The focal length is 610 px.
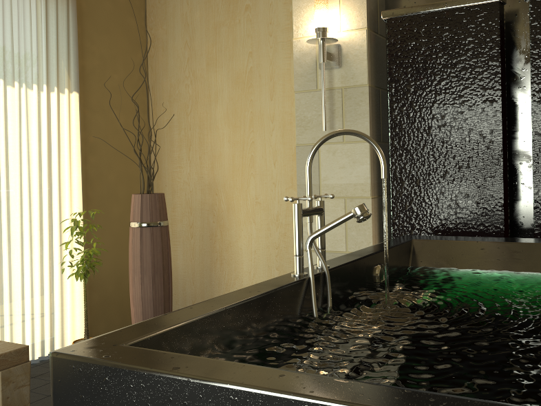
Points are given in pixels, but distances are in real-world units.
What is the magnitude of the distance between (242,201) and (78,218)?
41.9 inches

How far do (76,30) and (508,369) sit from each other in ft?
11.3

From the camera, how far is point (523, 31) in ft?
10.4

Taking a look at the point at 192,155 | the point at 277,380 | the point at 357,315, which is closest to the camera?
the point at 277,380

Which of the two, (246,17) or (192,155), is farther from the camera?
(192,155)

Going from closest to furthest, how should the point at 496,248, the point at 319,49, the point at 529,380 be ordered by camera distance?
the point at 529,380
the point at 496,248
the point at 319,49

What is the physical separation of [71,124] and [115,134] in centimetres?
43

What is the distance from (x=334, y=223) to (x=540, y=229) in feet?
5.04

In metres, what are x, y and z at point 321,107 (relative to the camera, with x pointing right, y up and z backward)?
(0.29, 0.55, -3.47)

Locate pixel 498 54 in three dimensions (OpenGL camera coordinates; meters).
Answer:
(1.13, 0.74, -2.98)

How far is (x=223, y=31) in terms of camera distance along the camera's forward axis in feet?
13.7

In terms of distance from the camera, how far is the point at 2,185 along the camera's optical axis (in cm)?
343

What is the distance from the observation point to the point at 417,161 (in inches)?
127

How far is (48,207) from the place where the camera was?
3724 mm

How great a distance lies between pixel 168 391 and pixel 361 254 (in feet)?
4.72

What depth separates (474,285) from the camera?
2.26 m

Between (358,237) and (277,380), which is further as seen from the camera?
(358,237)

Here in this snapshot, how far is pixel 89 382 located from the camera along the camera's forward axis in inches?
43.7

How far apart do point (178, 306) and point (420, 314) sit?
2.90 m

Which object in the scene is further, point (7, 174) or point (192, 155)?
point (192, 155)

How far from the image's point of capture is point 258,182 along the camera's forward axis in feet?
13.4

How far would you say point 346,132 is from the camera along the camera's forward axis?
1958 millimetres

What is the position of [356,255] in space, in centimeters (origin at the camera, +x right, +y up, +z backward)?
(33, -20, -232)
